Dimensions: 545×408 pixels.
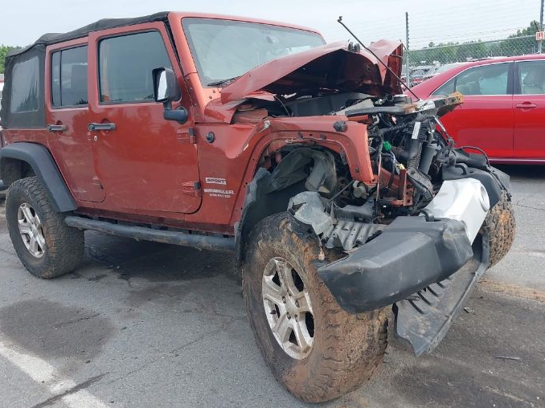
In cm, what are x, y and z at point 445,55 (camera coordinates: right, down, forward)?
(449, -384, 1398)

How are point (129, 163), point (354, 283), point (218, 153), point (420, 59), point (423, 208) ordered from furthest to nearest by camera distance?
point (420, 59)
point (129, 163)
point (218, 153)
point (423, 208)
point (354, 283)

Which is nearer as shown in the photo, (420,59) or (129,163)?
(129,163)

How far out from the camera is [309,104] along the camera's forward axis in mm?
3452

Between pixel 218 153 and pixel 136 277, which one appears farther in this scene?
pixel 136 277

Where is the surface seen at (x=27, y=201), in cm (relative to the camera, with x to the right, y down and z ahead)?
(-225, -3, 496)

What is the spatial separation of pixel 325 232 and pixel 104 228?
97.5 inches

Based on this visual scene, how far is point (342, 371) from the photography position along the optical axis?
255 centimetres

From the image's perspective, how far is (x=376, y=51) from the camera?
3.31 metres

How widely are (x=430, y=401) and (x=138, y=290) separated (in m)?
2.73

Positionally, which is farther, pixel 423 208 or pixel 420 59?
pixel 420 59

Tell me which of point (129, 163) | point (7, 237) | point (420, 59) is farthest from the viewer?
point (420, 59)

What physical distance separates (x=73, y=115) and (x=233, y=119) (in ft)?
5.91

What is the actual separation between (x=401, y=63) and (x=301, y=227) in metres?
1.51

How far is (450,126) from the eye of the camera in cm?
711

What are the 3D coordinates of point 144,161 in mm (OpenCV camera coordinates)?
(-924, -304, 3894)

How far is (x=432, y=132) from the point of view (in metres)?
3.29

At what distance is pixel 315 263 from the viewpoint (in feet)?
8.48

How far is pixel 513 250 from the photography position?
4692mm

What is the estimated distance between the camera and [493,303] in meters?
3.72

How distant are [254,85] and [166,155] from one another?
979 millimetres

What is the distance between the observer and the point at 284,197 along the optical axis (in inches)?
126

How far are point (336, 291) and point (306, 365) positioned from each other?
0.63 m
